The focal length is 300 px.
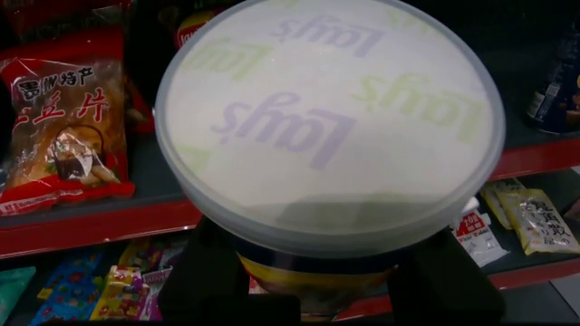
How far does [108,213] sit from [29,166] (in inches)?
5.34

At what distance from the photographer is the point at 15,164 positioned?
1.289 ft

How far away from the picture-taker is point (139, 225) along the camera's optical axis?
1.171 feet

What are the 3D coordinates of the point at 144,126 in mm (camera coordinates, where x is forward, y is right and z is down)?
(493, -243, -68)

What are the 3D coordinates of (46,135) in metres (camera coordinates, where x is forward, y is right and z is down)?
(0.384, -0.319, -0.042)

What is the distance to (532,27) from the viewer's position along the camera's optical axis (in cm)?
60.2

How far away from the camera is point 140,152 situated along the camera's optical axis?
445 mm

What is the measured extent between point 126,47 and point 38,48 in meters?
0.12

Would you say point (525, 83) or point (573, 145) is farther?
point (525, 83)

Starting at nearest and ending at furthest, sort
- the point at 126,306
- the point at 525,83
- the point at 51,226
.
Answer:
the point at 51,226, the point at 525,83, the point at 126,306

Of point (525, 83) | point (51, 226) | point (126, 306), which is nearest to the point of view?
point (51, 226)

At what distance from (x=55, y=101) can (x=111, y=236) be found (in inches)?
8.02

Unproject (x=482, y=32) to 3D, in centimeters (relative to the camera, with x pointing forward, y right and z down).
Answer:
(58.9, 38.9, -27.2)

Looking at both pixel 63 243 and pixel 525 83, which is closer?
pixel 63 243

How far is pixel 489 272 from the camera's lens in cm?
67.8

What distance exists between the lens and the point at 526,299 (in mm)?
981

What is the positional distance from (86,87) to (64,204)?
163 millimetres

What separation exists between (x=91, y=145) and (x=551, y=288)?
138.1 centimetres

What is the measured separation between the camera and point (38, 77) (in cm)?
41.7

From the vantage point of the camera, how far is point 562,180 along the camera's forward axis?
81.5cm

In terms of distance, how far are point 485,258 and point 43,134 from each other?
34.64 inches

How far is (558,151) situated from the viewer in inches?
14.39
